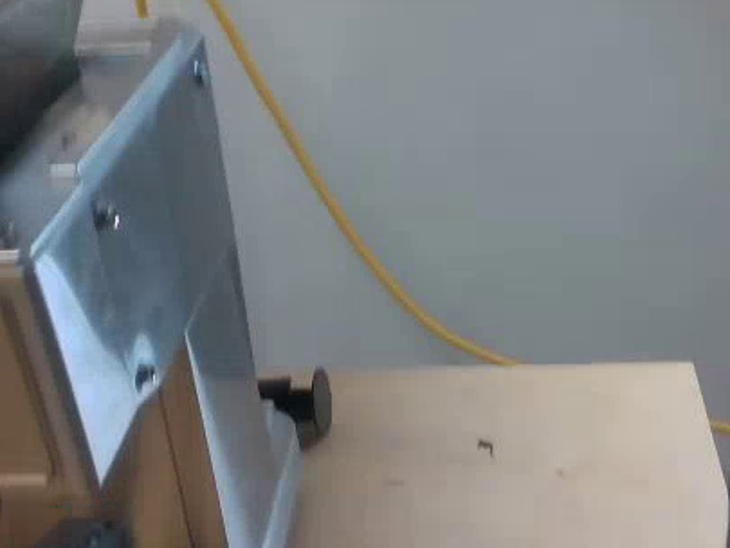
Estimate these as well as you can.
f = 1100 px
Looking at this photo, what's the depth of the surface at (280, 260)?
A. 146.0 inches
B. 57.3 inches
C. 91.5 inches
B
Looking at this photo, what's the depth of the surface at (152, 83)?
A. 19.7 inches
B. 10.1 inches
A
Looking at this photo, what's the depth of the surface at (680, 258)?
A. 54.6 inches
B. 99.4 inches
A
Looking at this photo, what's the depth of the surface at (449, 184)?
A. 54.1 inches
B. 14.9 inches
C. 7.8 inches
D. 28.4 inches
A
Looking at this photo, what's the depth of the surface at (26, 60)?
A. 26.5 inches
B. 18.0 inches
B
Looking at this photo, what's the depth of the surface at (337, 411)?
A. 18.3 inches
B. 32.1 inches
B
